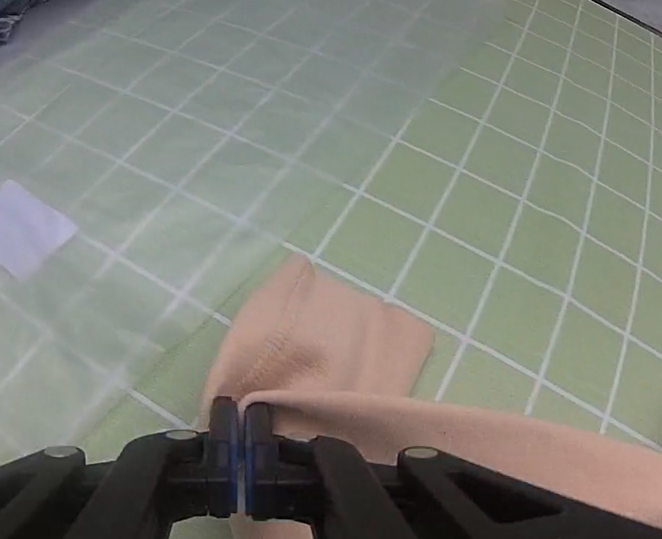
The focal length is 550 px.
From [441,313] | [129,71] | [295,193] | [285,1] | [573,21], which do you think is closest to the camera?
[441,313]

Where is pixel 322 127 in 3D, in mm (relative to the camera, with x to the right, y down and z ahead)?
(-3, -78, 297)

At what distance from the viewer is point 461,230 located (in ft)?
0.88

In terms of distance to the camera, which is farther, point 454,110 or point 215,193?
point 454,110

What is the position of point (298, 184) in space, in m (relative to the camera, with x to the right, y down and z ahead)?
(-0.016, -0.042, 0.272)

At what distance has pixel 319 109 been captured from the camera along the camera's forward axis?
30.6 centimetres

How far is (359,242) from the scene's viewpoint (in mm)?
258

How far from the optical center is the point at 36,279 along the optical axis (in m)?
0.23

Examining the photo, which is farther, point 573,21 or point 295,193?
point 573,21

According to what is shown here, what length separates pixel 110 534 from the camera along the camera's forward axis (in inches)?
2.50

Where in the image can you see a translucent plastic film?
[167,96]

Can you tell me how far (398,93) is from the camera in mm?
323

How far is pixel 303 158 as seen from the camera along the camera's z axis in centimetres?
28.3

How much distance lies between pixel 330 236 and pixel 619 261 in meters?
0.16

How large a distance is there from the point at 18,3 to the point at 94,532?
409 millimetres

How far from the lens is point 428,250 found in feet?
0.85

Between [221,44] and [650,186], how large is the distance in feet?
0.95

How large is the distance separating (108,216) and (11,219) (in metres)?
0.05
